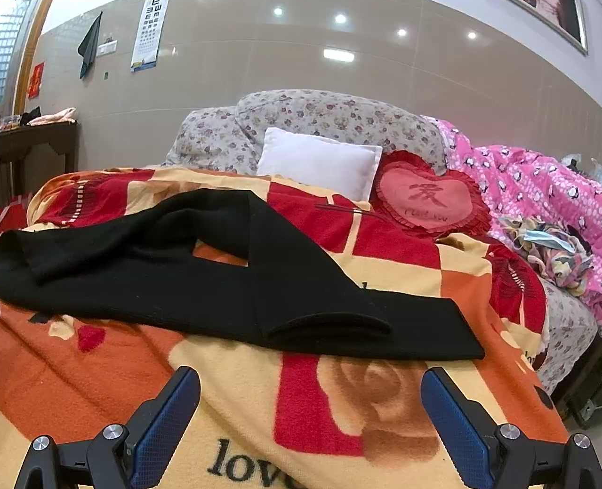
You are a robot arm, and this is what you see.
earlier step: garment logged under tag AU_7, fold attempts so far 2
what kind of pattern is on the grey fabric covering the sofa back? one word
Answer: floral
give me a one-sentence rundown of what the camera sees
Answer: A black garment lies on a colorful patterned blanket, with cushions and a sofa against a tiled wall behind it and two gripper fingers in the foreground.
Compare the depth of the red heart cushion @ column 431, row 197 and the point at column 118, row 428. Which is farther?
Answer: Comparing how far the red heart cushion @ column 431, row 197 and the point at column 118, row 428 are from the camera, the farther is the red heart cushion @ column 431, row 197.
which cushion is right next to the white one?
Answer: the red heart-shaped one
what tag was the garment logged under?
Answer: AU_7
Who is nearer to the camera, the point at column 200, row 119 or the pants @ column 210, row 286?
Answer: Between the point at column 200, row 119 and the pants @ column 210, row 286, the one more in the foreground is the pants @ column 210, row 286.
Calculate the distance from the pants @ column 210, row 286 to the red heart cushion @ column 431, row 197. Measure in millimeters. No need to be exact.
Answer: The segment joining the pants @ column 210, row 286 and the red heart cushion @ column 431, row 197 has a length of 823 millimetres.
